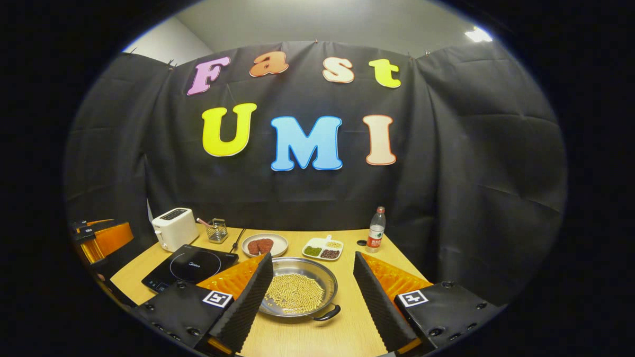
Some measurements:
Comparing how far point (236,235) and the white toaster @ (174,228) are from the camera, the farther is point (236,235).
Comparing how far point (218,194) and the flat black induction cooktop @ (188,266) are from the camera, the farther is point (218,194).
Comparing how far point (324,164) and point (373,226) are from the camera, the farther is point (324,164).
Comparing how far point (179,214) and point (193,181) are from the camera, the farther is point (193,181).
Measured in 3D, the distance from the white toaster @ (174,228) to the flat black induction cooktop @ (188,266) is 0.236 m.
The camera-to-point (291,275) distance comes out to 0.475 m.
